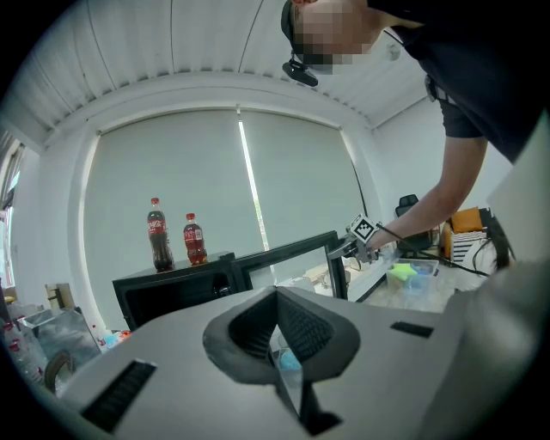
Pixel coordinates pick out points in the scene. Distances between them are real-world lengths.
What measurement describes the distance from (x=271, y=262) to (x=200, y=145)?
1294mm

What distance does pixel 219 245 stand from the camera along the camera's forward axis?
40.17 inches

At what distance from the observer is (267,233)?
3.851 ft

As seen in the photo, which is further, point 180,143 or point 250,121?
point 250,121

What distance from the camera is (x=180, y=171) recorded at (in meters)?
0.961

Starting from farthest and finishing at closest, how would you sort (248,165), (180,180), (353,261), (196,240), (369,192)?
(369,192)
(353,261)
(248,165)
(180,180)
(196,240)

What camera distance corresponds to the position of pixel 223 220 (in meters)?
1.056

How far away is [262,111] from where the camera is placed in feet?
4.301

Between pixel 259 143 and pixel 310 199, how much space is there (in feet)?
2.741

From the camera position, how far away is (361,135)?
1.751 m

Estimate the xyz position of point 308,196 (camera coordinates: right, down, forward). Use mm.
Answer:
(401, -299, 1389)

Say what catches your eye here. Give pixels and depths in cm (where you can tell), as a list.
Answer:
- pale roller blind (198,171): 102.2 cm
- door (292,258)
- fridge (172,297)

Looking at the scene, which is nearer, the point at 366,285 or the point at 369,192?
the point at 366,285

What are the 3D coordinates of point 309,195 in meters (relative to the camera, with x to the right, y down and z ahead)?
(0.424, -0.311, 1.401)

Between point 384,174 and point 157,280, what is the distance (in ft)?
9.952

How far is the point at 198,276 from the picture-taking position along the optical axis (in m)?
0.307

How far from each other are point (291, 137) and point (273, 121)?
0.307 metres

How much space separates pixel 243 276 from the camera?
0.319 meters
